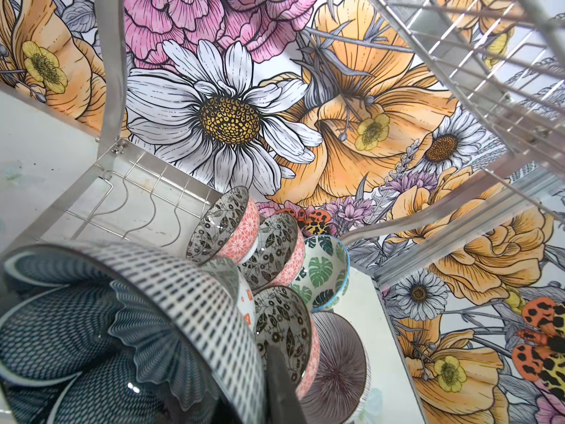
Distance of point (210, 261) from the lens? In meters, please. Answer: Roughly 0.247 m.
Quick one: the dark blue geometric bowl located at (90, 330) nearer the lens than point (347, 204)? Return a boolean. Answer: True
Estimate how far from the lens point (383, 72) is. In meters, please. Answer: I'd estimate 0.398 m.
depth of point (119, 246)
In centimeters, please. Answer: That's 6.1 cm.
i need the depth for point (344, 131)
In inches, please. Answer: Roughly 17.6 in from the viewpoint.
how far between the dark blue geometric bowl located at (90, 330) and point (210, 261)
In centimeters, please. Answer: Straight line: 14.8 cm.
